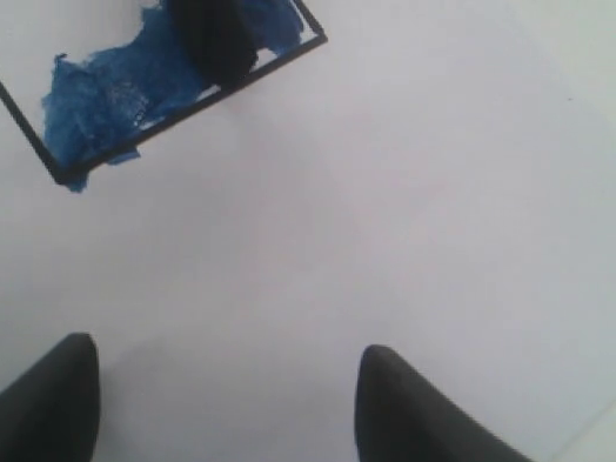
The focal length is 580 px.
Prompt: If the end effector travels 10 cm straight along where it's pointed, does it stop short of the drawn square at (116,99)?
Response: No

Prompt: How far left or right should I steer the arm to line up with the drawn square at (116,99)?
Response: Left by 1.3 in

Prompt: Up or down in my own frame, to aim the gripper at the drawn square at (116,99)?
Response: Up

